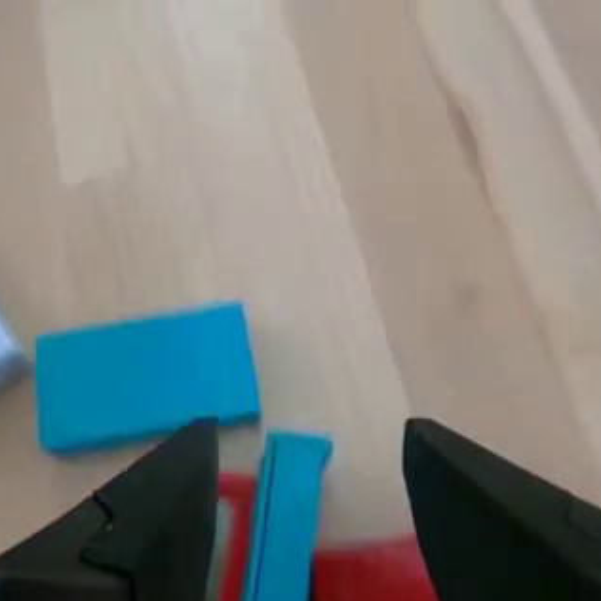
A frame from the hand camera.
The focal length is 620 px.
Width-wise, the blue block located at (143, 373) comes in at 3 centimetres.
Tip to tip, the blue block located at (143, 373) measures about 6 centimetres.
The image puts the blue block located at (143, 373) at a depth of 17 centimetres.
